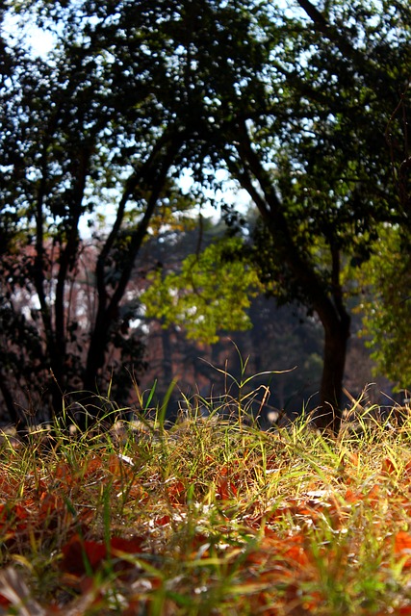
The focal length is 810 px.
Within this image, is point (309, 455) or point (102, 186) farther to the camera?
point (102, 186)

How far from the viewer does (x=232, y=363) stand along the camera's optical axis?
33781mm

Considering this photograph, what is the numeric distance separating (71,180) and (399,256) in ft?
16.2

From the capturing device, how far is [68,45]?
8.02 metres

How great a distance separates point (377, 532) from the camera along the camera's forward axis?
2.18 m

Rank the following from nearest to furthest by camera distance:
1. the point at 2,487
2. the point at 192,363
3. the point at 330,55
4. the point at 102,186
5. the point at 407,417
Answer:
the point at 2,487, the point at 407,417, the point at 330,55, the point at 102,186, the point at 192,363

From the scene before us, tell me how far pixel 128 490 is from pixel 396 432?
6.33 ft

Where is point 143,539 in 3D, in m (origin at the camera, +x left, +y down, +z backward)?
(0.17, 0.63, -2.22)

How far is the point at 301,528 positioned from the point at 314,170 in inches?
255

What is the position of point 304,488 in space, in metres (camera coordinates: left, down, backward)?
(-0.35, 0.63, -2.84)

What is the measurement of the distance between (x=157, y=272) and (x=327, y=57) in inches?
161

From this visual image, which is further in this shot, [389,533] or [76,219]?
[76,219]

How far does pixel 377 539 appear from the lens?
217 cm

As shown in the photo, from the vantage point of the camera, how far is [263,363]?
113 feet

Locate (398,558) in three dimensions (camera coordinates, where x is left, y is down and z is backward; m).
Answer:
(-0.48, 0.63, -2.02)

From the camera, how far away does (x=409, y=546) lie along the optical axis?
2.06 meters

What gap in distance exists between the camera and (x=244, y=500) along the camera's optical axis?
8.73 ft

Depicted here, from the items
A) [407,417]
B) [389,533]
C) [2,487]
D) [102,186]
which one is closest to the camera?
[389,533]

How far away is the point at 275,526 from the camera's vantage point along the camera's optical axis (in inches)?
97.6

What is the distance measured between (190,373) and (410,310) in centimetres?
2445

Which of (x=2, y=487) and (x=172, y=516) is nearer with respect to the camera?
(x=172, y=516)

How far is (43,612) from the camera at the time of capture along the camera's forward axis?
150 cm

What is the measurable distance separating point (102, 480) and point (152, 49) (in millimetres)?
6171
